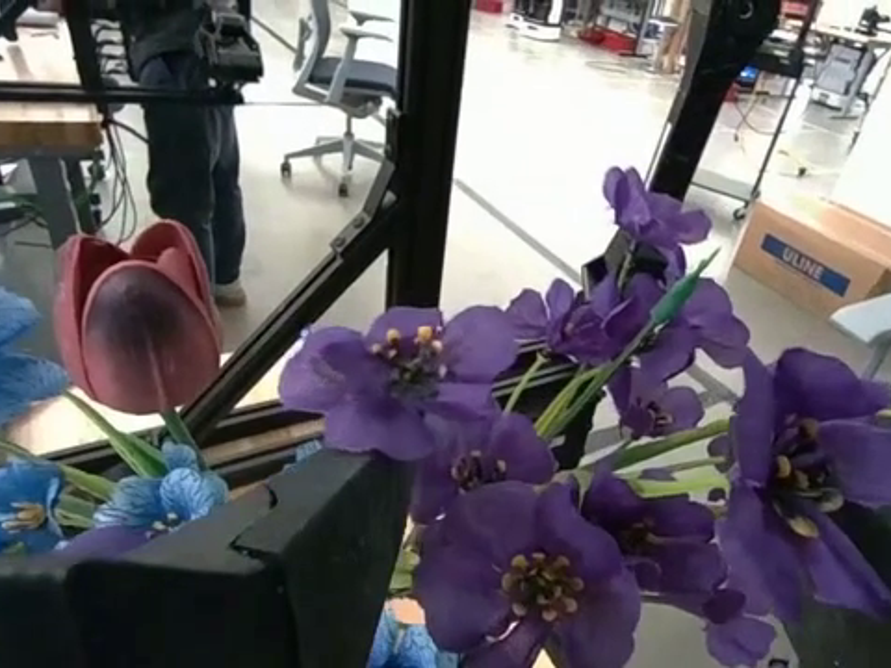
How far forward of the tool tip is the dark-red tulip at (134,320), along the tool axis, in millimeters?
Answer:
29 millimeters
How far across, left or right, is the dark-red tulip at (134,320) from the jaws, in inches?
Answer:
Left 4 inches
